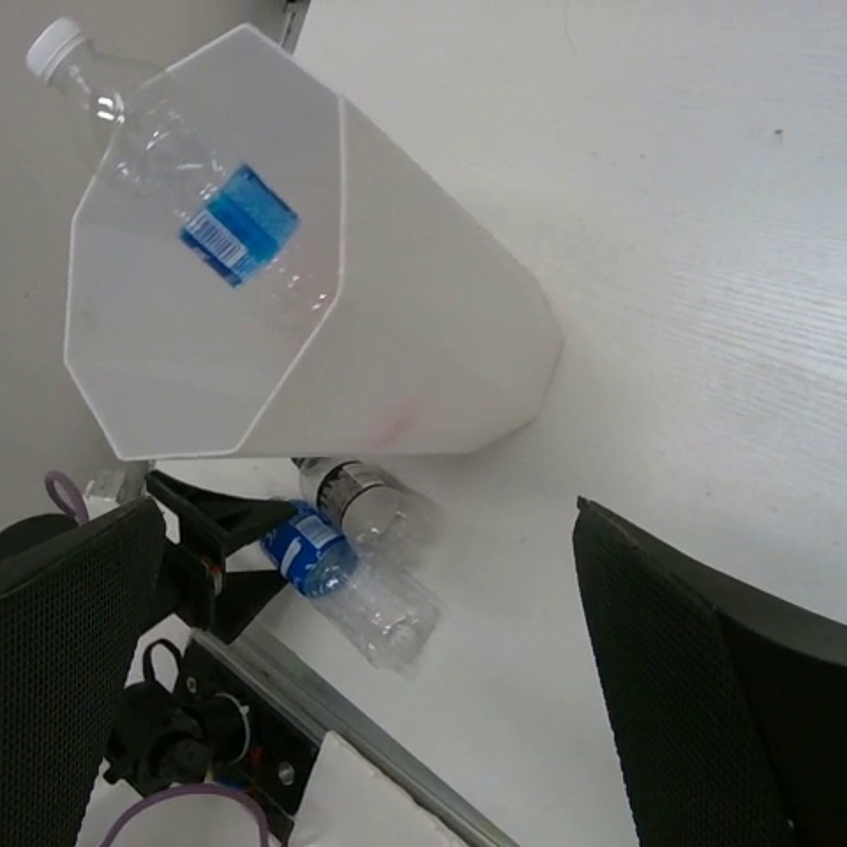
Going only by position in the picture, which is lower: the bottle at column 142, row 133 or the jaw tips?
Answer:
The jaw tips.
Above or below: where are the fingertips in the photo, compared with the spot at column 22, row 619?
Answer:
Above.
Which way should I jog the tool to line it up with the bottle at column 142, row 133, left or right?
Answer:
Left.
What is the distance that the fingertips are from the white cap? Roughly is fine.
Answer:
About 31 cm.
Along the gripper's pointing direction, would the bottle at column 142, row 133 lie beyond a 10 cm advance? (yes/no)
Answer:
Yes.
